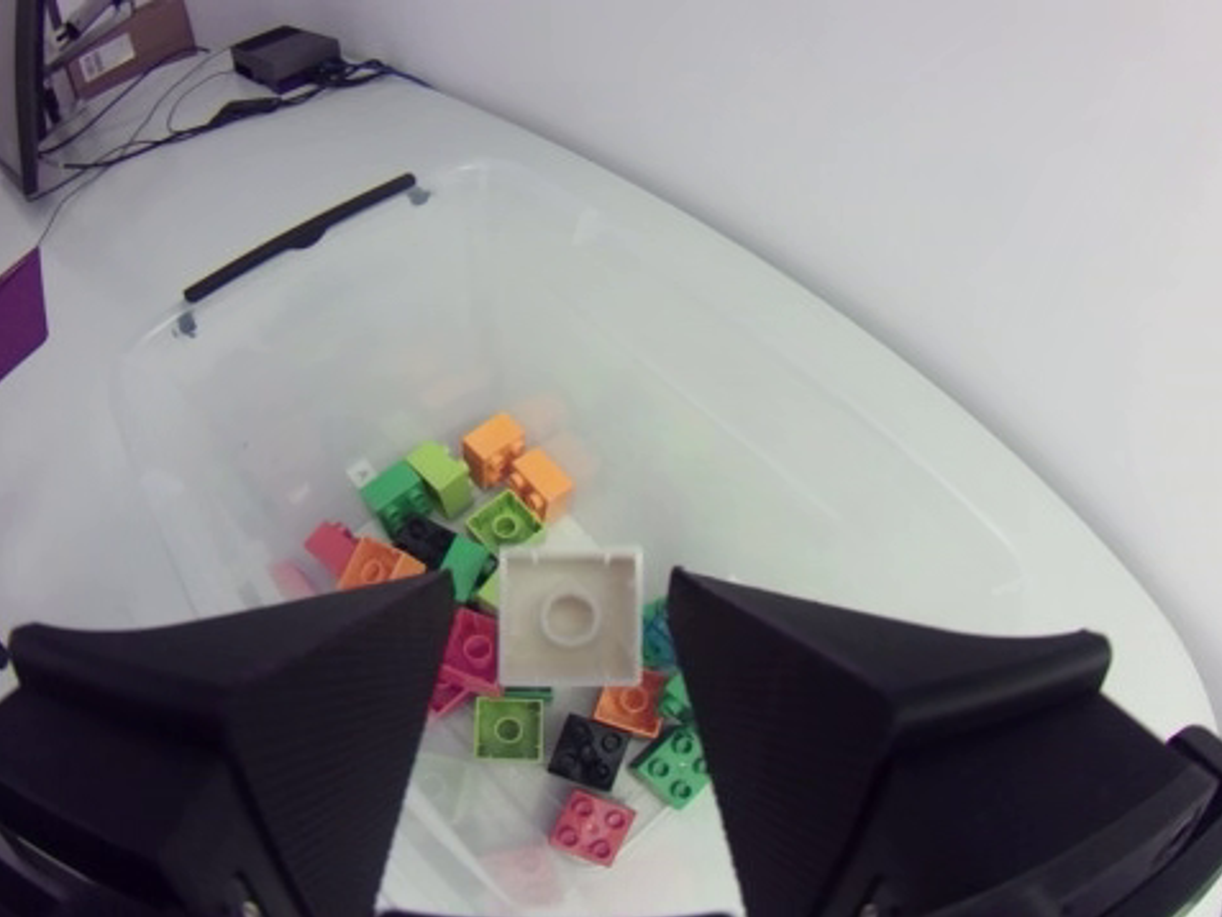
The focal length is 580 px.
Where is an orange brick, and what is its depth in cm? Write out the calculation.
Location: (493, 444)
Opposite edges: (469, 471), (517, 424)
Span in pixels = sqrt((517 - 469)**2 + (471 - 424)**2) = 67 px
Actual span ~ 3.7 cm
Depth = focal length * actual span / span in pixels = 580 * 3.7 / 67 = 32.0 cm
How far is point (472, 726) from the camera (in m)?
0.265
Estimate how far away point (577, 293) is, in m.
0.234
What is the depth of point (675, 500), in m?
0.255
